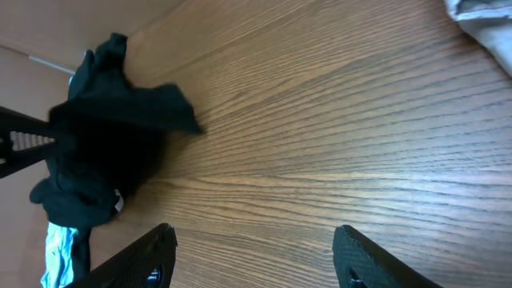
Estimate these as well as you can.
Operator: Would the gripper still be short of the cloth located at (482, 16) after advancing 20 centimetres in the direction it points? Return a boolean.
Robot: False
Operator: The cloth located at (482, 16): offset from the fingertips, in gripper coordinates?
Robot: 0.158 metres right, 0.077 metres up and 0.128 metres forward.
